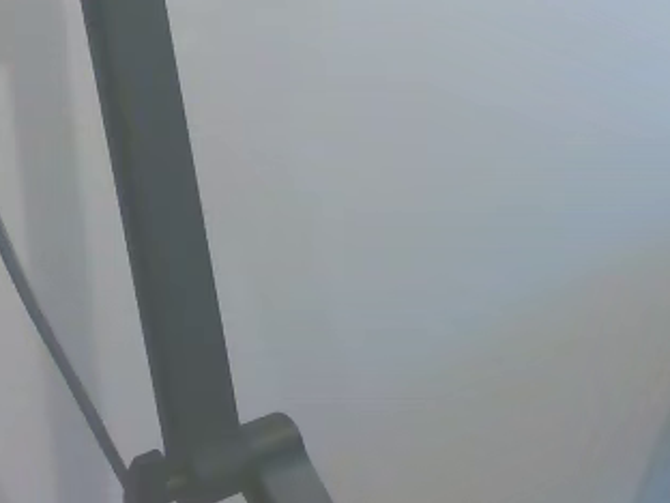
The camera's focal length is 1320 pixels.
Question: Are the camera and the pale wall at [570, 46] less than 190 centimetres apart?
Answer: Yep.

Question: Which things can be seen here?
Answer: A wide dark bar, a thin dark rod, a rounded dark piece at the bottom, and a pale blurry background.

Question: depth from camera for the spot at [245, 24]
(Unit: cm)
Answer: ~67.0 centimetres.

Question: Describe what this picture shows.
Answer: A dark bar slants down to a rounded, joint-like part at the bottom edge, with a thin rod to its left and a plain, pale, blurry surface behind.

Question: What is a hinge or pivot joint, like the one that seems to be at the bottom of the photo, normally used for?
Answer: Letting connected parts turn

Question: does the spot at [69, 91] sit further than 100 centimetres away from the lens
Answer: Nope.

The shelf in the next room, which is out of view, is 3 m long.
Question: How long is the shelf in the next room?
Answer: 3 m

